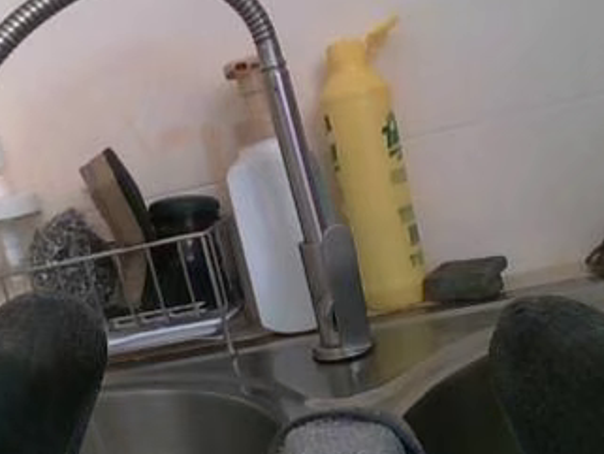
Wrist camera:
deeper of the spot at pixel 127,332 and the spot at pixel 591,319: The spot at pixel 127,332
farther item, the spot at pixel 333,262 vs the spot at pixel 145,317: The spot at pixel 145,317
Distance (the spot at pixel 190,217, the spot at pixel 108,134): 11 centimeters
the spot at pixel 108,134 distance from lens: 59 centimeters
the spot at pixel 467,32 range from camera: 55 centimeters
the spot at pixel 190,217 camera depth: 55 centimeters
